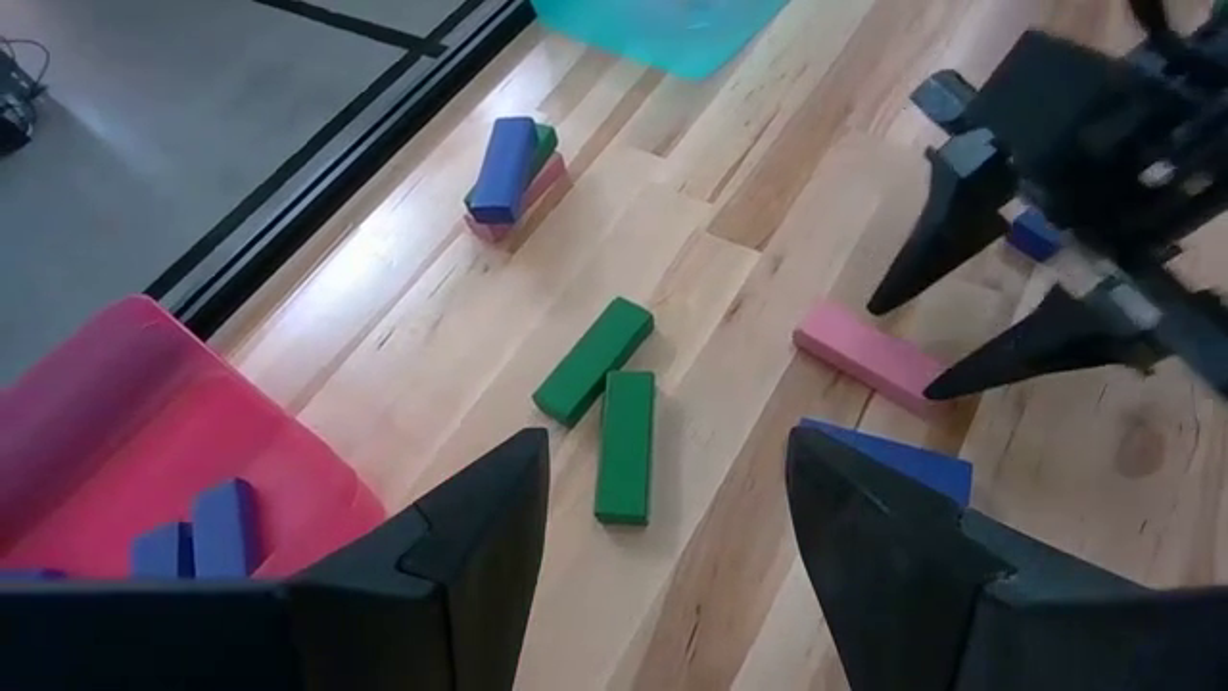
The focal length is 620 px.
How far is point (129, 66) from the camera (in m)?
2.203
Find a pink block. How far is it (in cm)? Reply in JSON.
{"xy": [868, 359], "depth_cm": 30.3}
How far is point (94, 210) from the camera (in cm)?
182.3
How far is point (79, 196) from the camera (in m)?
1.864
